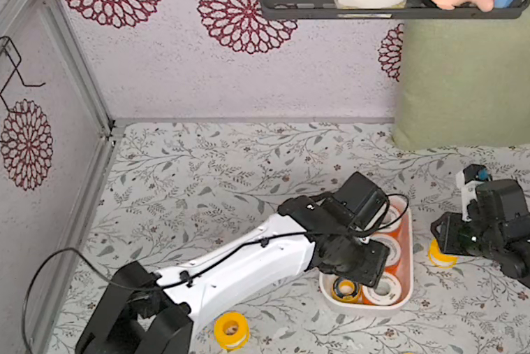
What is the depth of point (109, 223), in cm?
106.2
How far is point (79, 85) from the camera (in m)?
1.161
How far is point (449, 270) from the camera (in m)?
0.987
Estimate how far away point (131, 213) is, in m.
1.079
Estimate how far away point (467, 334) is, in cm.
91.5
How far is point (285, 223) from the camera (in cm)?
60.0
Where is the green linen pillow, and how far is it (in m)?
(461, 81), 1.035 m
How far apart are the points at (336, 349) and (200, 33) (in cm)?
69.6
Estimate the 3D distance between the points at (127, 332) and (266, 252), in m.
0.155
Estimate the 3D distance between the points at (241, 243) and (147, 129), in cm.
77.5
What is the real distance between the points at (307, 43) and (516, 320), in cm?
69.5
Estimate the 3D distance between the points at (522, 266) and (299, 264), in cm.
28.9
